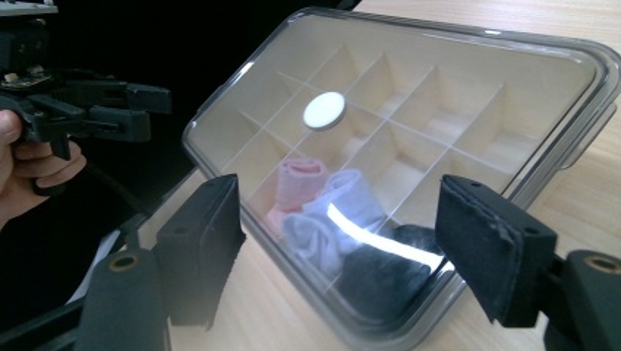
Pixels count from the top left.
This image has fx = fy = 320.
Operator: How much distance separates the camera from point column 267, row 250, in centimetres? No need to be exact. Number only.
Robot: 20
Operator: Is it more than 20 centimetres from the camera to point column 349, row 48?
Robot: yep
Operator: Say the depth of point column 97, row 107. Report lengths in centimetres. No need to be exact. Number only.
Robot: 24
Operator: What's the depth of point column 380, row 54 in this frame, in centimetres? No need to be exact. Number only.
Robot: 31
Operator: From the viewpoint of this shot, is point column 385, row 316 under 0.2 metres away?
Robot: yep
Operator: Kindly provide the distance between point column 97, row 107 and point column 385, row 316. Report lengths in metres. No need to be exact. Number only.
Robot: 0.25
